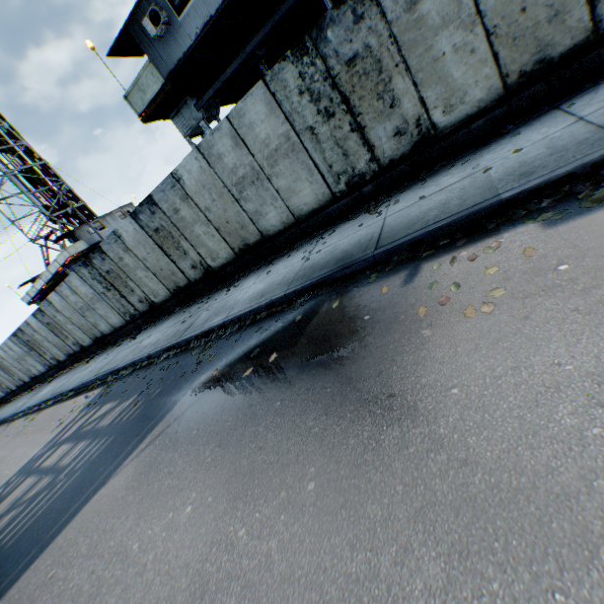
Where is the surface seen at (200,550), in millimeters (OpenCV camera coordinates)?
(-816, 2007, 2585)

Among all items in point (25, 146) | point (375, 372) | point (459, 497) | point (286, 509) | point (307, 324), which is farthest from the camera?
point (25, 146)

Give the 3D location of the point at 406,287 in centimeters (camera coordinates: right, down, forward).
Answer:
(129, -18, 389)

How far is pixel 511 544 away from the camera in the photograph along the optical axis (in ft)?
4.90

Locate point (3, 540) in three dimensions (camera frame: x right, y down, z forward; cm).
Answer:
(-476, 380, 514)

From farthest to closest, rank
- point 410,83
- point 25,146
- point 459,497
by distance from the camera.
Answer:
point 25,146 → point 410,83 → point 459,497

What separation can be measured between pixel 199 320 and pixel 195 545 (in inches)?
245

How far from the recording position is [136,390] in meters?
7.44

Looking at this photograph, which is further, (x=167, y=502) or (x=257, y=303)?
(x=257, y=303)

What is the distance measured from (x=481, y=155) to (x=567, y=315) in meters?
4.36

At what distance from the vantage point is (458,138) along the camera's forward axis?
6035mm

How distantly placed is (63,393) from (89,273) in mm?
4960

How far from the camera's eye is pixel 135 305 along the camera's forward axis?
12.9m

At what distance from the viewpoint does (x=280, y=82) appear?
6501 mm

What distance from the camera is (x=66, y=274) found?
31612mm

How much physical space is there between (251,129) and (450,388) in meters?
7.12

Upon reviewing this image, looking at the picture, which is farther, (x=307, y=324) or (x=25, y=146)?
(x=25, y=146)

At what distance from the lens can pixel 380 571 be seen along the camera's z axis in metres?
1.73

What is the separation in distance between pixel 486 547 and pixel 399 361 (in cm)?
153

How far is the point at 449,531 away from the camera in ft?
5.51

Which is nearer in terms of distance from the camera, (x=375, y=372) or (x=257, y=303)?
(x=375, y=372)

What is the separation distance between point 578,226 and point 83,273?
49.5 ft

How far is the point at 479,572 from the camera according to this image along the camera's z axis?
1.49 metres
